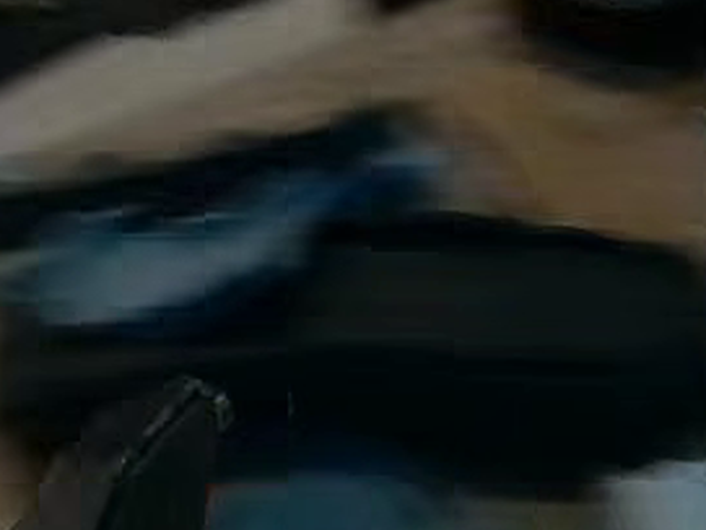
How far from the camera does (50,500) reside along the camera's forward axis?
0.082 meters

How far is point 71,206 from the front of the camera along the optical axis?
1.263ft

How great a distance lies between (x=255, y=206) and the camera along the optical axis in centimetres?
33.6

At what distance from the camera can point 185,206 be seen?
0.346 meters

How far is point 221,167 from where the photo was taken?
0.356 metres

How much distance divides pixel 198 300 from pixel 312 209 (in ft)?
0.168

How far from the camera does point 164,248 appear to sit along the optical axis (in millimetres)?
325

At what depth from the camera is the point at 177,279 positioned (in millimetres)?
306

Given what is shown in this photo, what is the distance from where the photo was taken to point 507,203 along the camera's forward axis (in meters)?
0.354

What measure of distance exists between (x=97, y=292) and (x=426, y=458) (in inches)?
4.23

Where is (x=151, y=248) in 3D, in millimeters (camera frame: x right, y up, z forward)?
(-60, 5, 327)

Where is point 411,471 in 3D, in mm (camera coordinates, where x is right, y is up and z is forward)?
(16, -54, 277)

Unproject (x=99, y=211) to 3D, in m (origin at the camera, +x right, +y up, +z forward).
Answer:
(-0.083, 0.018, 0.361)

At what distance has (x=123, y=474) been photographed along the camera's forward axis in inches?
3.30
